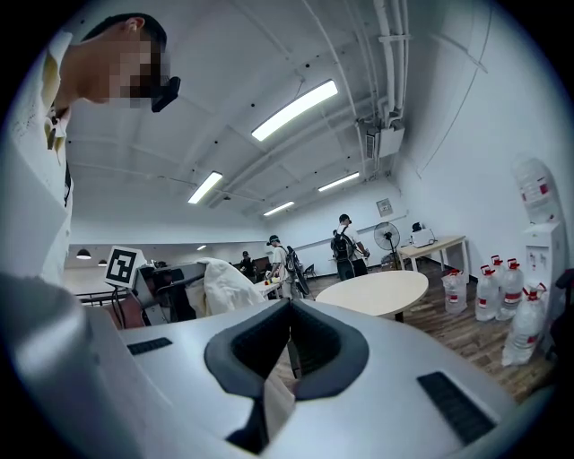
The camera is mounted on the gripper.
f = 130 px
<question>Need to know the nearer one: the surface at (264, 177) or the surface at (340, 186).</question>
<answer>the surface at (264, 177)</answer>
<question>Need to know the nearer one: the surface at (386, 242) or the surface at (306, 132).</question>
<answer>the surface at (306, 132)</answer>
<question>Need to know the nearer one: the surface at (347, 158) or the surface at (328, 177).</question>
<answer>the surface at (347, 158)</answer>
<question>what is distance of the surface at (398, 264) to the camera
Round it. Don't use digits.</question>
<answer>three hundred eighty centimetres</answer>
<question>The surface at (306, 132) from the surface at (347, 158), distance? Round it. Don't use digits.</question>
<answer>one hundred ninety-four centimetres</answer>
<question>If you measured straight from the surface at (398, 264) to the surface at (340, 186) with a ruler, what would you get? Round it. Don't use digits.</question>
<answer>three hundred seventy-eight centimetres</answer>
